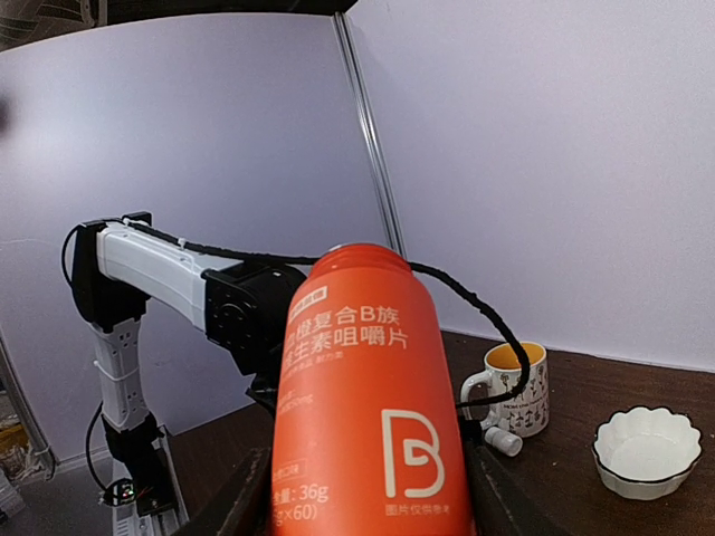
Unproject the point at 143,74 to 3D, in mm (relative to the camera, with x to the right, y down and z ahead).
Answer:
(-488, -425, 673)

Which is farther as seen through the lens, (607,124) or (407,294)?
(607,124)

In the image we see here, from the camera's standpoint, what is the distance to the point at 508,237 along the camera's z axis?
0.75 meters

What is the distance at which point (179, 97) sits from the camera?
0.72 metres

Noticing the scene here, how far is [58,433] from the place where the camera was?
0.58 m

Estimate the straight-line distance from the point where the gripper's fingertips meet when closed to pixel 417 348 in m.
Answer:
0.04

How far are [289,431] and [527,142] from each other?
713mm

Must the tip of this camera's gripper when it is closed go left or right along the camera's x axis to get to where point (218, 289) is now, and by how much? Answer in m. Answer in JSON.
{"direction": "left", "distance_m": 0.110}

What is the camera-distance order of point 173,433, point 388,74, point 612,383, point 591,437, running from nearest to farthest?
point 591,437 → point 612,383 → point 173,433 → point 388,74

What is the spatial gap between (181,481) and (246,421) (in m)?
0.20

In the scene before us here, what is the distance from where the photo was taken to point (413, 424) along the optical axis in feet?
0.26

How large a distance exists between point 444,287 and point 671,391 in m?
0.62

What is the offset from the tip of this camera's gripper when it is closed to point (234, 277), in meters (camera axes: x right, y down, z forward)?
(-0.102, -0.045, 0.192)

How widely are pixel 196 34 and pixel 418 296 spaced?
92.9cm

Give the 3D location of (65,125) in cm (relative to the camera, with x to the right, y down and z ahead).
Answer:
(-62.3, -29.3, 58.7)

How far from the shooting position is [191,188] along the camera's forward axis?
0.76 m

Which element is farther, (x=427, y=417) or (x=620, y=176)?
(x=620, y=176)

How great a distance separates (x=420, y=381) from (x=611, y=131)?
63.0cm

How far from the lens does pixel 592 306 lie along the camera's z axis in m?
0.62

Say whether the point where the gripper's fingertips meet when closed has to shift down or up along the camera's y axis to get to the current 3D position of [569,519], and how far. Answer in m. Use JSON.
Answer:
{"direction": "down", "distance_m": 0.218}

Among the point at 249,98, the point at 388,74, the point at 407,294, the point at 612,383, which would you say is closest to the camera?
the point at 407,294

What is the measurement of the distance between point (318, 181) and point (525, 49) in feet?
1.89

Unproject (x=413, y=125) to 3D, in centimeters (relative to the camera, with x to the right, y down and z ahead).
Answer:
(12.5, -34.3, 88.3)

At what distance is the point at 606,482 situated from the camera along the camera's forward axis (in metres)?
0.32

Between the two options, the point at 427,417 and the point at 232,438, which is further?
the point at 232,438

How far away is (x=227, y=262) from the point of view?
1.023 ft

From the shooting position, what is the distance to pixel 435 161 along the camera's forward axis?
0.86 m
